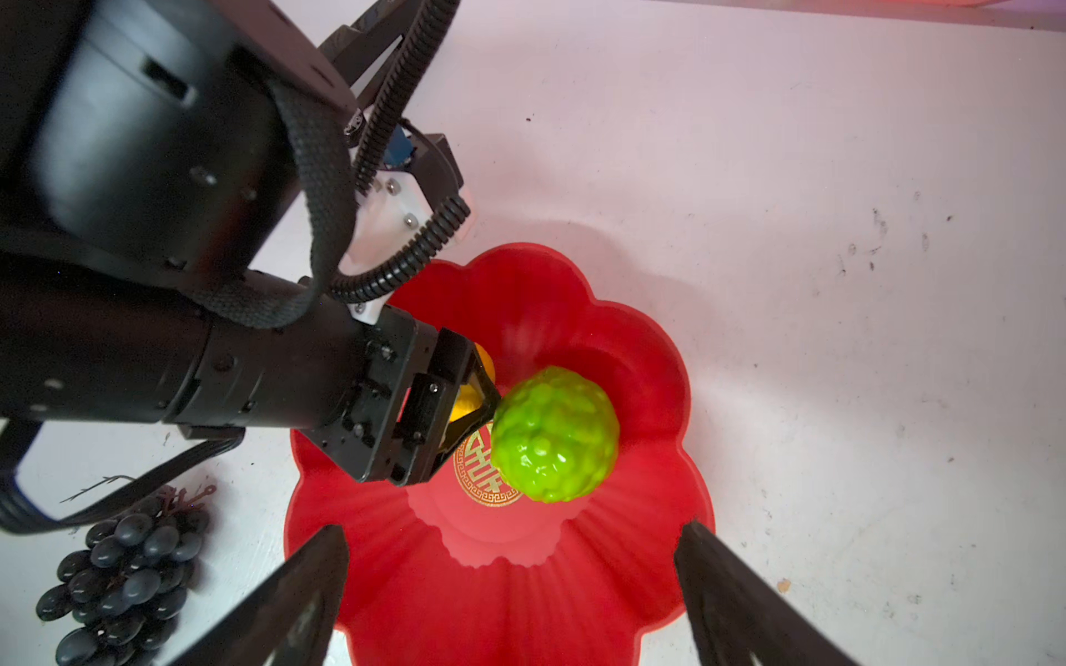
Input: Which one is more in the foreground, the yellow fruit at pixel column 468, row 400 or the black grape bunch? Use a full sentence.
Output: Between the yellow fruit at pixel column 468, row 400 and the black grape bunch, the one more in the foreground is the yellow fruit.
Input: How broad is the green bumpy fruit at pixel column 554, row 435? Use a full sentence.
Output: For the green bumpy fruit at pixel column 554, row 435, the width is 71mm.
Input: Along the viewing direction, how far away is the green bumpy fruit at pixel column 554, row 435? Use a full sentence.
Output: The scene depth at the green bumpy fruit at pixel column 554, row 435 is 194mm.
